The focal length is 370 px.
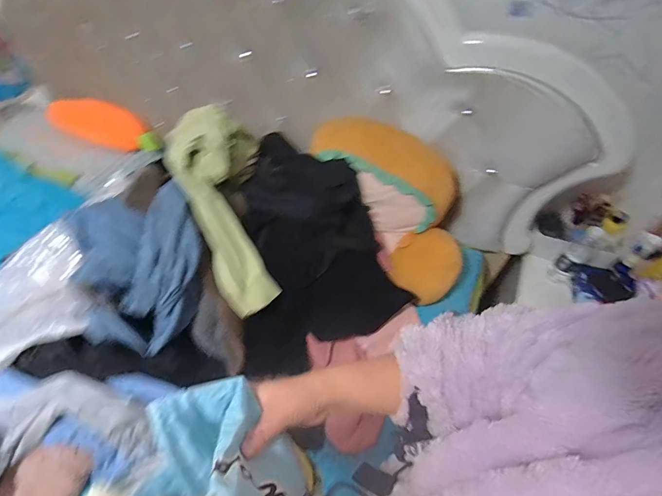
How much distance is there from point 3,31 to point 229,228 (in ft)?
5.044

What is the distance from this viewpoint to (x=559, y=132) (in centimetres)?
87.0

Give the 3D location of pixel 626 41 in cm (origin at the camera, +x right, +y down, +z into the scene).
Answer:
(60.8, -42.5, 81.4)

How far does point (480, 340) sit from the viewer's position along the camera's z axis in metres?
0.376

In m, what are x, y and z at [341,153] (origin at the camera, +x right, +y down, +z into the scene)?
(0.024, -0.236, 0.945)

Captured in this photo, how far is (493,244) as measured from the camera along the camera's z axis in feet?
3.714

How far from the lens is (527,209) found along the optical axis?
1.046m

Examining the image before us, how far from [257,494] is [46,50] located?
1.622 meters

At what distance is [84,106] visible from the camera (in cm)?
134.3

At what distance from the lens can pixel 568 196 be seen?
3.522ft

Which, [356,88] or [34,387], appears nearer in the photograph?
[34,387]

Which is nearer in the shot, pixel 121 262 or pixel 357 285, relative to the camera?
pixel 121 262

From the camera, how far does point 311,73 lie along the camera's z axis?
983mm

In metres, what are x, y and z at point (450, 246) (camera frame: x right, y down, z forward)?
(0.299, -0.002, 0.950)

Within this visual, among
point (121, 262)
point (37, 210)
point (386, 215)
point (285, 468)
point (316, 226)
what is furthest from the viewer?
point (37, 210)

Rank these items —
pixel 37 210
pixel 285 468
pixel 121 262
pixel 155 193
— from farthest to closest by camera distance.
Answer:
pixel 37 210
pixel 155 193
pixel 121 262
pixel 285 468

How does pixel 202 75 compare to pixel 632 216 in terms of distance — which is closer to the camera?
pixel 632 216

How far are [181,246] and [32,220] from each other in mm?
749

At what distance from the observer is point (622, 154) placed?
889 mm

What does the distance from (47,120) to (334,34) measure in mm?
1202

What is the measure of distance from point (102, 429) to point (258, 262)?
45.8 cm

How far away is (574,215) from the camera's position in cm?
109.9

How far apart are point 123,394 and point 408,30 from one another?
990mm
